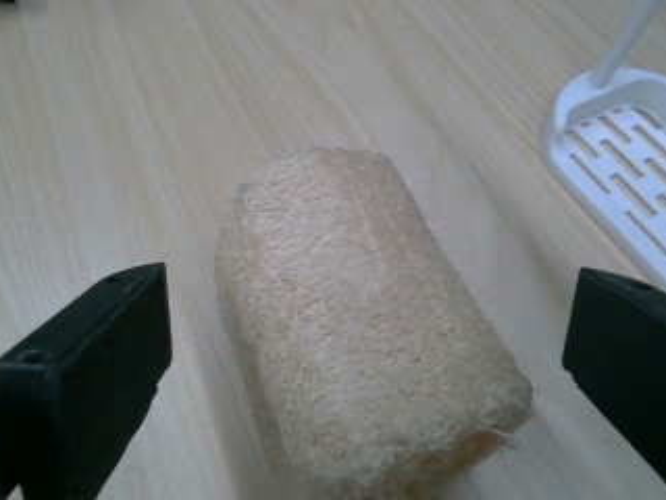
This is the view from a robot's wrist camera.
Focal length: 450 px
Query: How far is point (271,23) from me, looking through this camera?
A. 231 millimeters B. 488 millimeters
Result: A. 231 millimeters
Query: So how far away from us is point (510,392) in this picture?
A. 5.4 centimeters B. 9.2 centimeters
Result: B. 9.2 centimeters
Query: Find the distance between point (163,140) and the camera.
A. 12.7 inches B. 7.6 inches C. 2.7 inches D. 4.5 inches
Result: B. 7.6 inches
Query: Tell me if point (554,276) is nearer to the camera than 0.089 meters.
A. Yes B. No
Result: B. No
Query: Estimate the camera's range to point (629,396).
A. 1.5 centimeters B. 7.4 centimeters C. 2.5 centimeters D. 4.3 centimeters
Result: B. 7.4 centimeters
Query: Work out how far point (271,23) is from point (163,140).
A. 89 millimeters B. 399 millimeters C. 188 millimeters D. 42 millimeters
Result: A. 89 millimeters
